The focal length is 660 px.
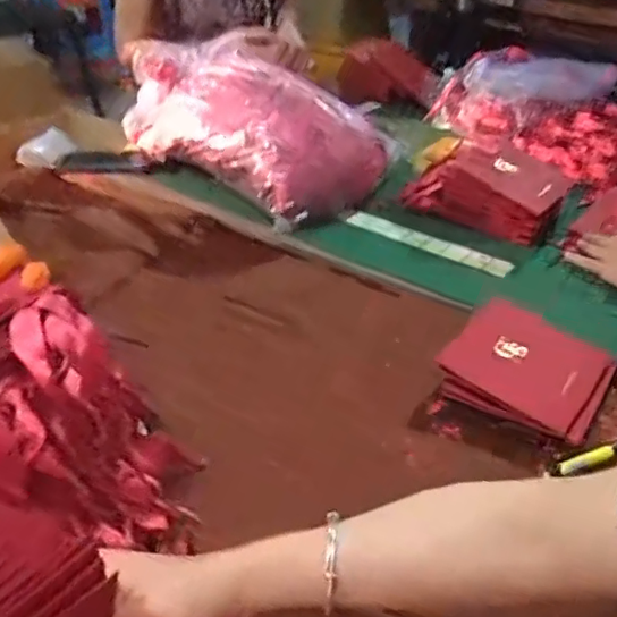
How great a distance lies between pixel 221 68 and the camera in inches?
40.75

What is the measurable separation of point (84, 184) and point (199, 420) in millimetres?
561

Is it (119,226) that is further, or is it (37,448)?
(119,226)

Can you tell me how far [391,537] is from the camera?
406mm

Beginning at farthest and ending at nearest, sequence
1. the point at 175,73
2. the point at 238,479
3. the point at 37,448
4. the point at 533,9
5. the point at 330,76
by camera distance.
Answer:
the point at 330,76, the point at 533,9, the point at 175,73, the point at 238,479, the point at 37,448

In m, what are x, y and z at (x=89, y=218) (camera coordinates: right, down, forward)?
(-0.309, -0.129, 0.955)

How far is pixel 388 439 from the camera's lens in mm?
645

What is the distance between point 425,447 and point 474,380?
84 millimetres

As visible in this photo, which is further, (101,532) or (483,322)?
(483,322)

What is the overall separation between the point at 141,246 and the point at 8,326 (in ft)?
1.44

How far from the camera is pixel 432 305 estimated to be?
2.586 feet

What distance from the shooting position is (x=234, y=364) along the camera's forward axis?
70.1cm

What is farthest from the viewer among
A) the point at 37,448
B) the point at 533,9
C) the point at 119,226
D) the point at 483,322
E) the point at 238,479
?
the point at 533,9

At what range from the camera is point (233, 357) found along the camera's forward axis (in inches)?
27.84

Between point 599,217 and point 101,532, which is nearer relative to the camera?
point 101,532

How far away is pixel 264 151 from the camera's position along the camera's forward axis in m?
0.89

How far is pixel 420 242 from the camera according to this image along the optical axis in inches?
36.16

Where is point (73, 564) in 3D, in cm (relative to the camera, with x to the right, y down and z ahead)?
(-11.9, 13.0, 35.9)

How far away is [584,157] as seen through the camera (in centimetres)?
110.2

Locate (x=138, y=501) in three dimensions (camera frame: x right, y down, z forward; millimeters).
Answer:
(-126, 144, 518)

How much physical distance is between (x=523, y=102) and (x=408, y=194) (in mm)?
457

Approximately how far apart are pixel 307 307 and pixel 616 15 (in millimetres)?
1048

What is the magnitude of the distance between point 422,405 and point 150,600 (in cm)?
33.9
